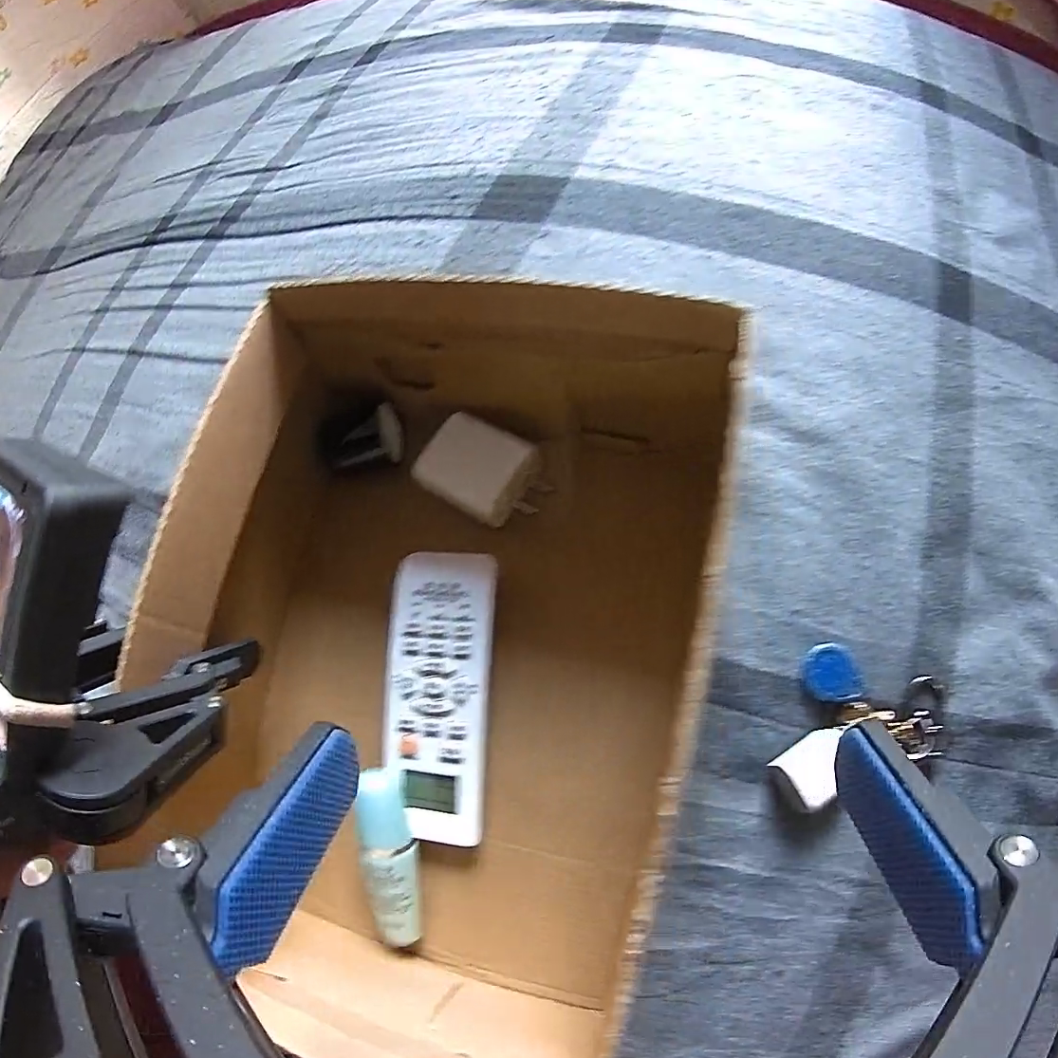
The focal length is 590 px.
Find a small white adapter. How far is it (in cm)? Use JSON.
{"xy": [476, 468], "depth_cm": 27.4}
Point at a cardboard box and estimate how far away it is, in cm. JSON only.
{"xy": [487, 1029], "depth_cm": 18.2}
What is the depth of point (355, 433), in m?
0.280
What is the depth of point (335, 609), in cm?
28.4
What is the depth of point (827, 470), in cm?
28.6
